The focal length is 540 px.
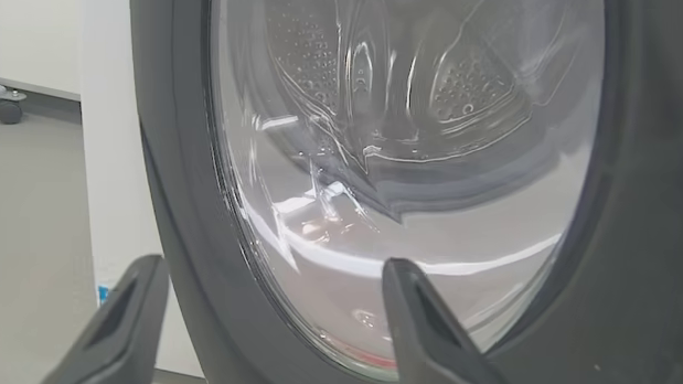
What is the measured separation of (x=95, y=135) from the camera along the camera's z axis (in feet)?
1.505

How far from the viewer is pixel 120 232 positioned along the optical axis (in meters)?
0.507

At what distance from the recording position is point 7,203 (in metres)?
0.846

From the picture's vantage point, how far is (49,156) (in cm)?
99.6

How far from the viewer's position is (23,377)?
0.583 metres

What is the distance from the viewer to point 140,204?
0.492 metres
